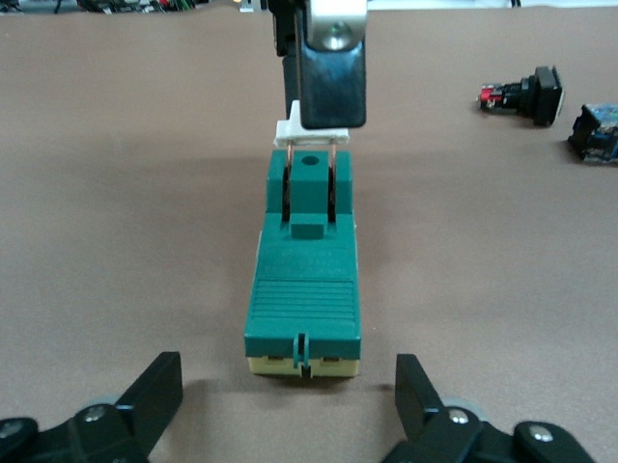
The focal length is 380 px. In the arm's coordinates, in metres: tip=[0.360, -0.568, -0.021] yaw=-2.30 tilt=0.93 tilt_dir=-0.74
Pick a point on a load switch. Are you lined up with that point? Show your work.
Load switch: at (304, 260)
Going straight down, the gripper lands at: (288, 376)
Error right in the image ≈ 0.008 m
Error up in the image ≈ 0.031 m
Image right, in the arm's axes = (cos(yaw), sin(yaw)) = (cos(-2.30), sin(-2.30)) = (-0.666, -0.746)
Image up, in the arm's axes = (-sin(yaw), cos(yaw)) = (0.746, -0.666)
Move = error right · image right + error up · image up = 0.008 · (-0.666, -0.746) + 0.031 · (0.746, -0.666) = (0.018, -0.027) m
Target = tip + move = (0.360, -0.568) + (0.018, -0.027) = (0.378, -0.595) m
Length of the move = √(0.018² + (-0.027)²) = 0.032 m
Lined up (within 0.02 m)? 0.032 ≥ 0.02, so no
